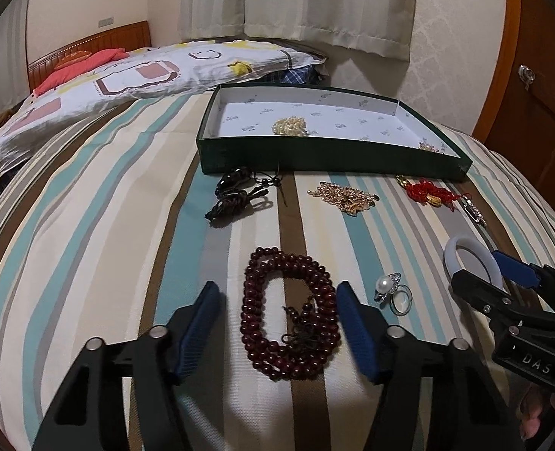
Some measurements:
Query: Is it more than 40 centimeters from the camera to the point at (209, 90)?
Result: yes
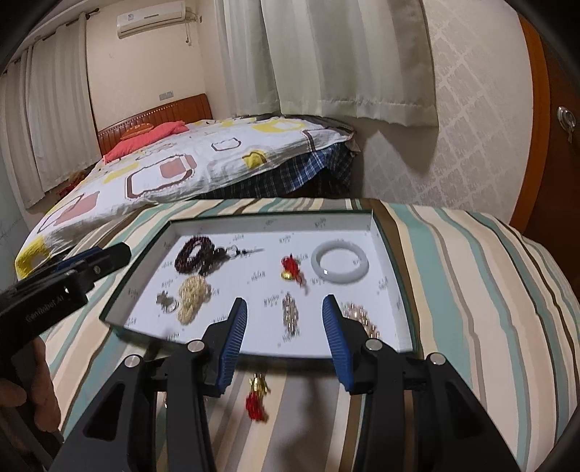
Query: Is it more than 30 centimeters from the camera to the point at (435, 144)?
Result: yes
